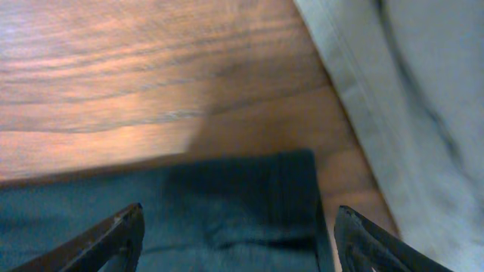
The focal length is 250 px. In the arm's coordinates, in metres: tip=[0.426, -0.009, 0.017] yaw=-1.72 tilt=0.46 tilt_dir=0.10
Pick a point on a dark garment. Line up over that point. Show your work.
Dark garment: pixel (234, 219)
Where the gripper would land: (245, 209)
Offset right in the picture ~ -0.005 m
Offset up in the picture ~ -0.005 m
Picture right, in the arm's axes = (cos(yaw), sin(yaw)) = (cos(-1.72), sin(-1.72)) = (-0.149, -0.989)
Picture up, in the arm's axes = (-sin(yaw), cos(yaw)) = (0.989, -0.149)
Move = offset right * picture right + offset up * picture up = -0.005 * (-0.149, -0.989) + (-0.005) * (0.989, -0.149) = (-0.004, 0.006) m
New position = tip + move = (0.426, -0.009) + (-0.004, 0.006) = (0.422, -0.003) m
Distance to move = sqrt((-0.004)**2 + 0.006**2) = 0.007 m
Lined up to begin with (within 0.02 m)? 0.007 < 0.02, so yes
